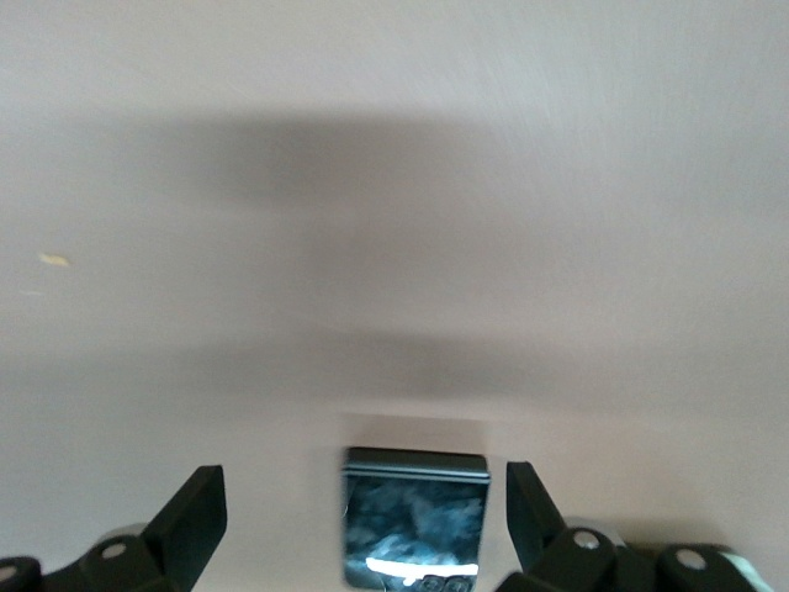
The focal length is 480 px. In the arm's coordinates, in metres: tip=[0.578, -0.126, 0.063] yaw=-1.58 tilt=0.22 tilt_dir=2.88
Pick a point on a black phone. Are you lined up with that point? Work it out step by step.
Black phone: at (414, 502)
Spot straight below the gripper: (381, 375)
Error right in the picture ≈ 0.017 m
Error up in the picture ≈ -0.068 m
Picture right, in the arm's axes = (cos(yaw), sin(yaw)) = (cos(-1.58), sin(-1.58)) = (-0.009, -1.000)
Picture up, in the arm's axes = (-sin(yaw), cos(yaw)) = (1.000, -0.009)
Move = error right × picture right + error up × picture up = 0.017 × (-0.009, -1.000) + (-0.068) × (1.000, -0.009) = (-0.068, -0.016) m
New position = tip + move = (0.578, -0.126) + (-0.068, -0.016) = (0.510, -0.142) m
Length of the move = √((-0.068)² + (-0.016)²) = 0.070 m
Lined up (within 0.02 m)? 0.070 ≥ 0.02, so no
